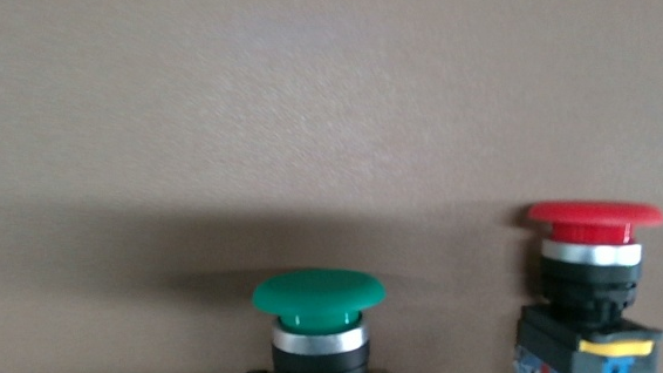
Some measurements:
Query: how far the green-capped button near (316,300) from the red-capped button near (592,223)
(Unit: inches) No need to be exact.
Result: 3
